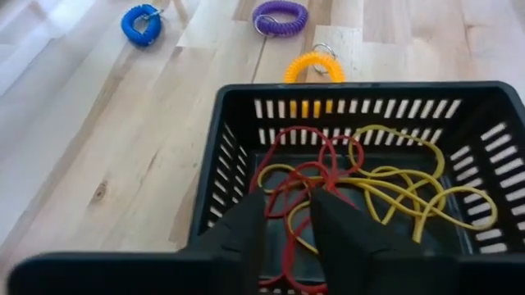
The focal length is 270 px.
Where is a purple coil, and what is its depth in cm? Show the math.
Position in the image: (271, 28)
Opposite edges: (253, 18), (307, 18)
Span in pixels = 307 - 253 = 54 px
Real span ≈ 5.4 cm
Distance = focal length · real span / span in pixels = 270 · 5.4 / 54 = 27.0 cm
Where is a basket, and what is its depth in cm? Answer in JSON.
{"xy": [465, 115], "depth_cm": 15.0}
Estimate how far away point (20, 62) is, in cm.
27.1
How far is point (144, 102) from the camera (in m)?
0.228
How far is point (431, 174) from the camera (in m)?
0.171
